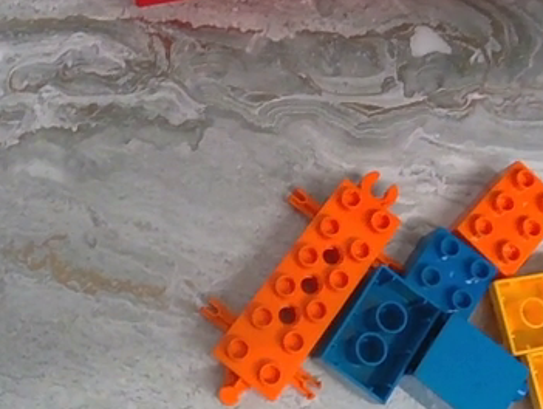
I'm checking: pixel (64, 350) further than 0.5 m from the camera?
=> Nope.
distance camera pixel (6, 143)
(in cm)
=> 26.8 cm from the camera.
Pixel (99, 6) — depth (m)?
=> 0.294 m from the camera.
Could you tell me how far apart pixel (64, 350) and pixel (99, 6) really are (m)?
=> Close to 0.164 m.
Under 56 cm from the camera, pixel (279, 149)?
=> Yep.
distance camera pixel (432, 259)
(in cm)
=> Somewhere near 26.5 cm.
